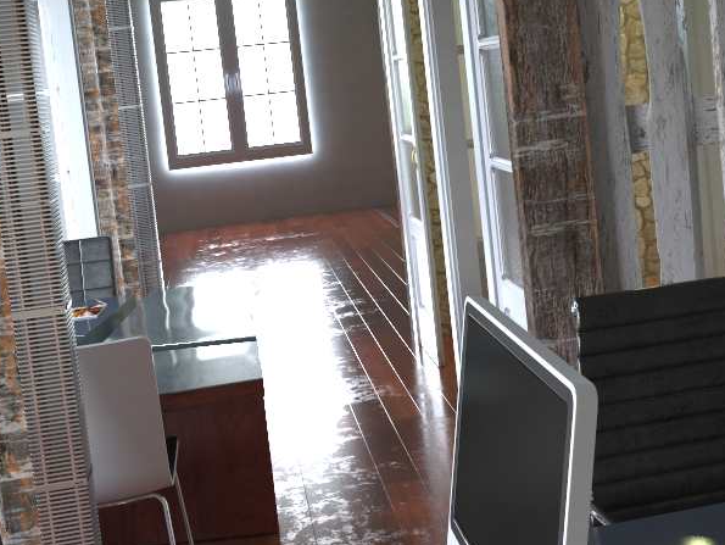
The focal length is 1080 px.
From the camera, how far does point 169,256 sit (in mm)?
10335

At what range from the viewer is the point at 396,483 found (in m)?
4.17

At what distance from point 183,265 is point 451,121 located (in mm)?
5418

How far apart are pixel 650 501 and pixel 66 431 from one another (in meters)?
1.28

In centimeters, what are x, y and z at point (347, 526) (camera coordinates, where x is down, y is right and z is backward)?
(86, -5, -385)

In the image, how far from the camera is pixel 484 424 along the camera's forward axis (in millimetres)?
1402

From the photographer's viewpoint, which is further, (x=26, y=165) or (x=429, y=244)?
(x=429, y=244)

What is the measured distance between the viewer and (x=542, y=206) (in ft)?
8.24

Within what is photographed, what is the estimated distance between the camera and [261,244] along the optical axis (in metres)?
10.4

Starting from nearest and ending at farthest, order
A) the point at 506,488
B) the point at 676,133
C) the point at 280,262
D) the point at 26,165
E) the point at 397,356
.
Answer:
the point at 506,488 → the point at 26,165 → the point at 676,133 → the point at 397,356 → the point at 280,262

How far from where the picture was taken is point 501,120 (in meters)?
3.71

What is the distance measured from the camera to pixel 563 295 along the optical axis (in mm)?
2553

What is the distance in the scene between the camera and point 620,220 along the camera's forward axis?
8.47 ft

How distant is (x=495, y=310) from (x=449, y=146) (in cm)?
340

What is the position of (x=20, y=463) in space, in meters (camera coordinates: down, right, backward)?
(0.42, -0.76, -2.54)

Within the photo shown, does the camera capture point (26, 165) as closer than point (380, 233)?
Yes

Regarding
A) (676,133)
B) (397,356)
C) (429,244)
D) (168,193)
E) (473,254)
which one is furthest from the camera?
(168,193)

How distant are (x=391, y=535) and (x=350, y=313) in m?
3.39

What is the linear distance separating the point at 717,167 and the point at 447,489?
2.16 meters

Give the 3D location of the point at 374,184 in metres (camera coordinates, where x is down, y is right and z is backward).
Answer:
(-1.00, 0.14, -12.34)

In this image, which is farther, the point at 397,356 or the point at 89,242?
the point at 397,356

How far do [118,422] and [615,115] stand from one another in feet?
4.99

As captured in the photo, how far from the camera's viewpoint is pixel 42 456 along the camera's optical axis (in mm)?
2525
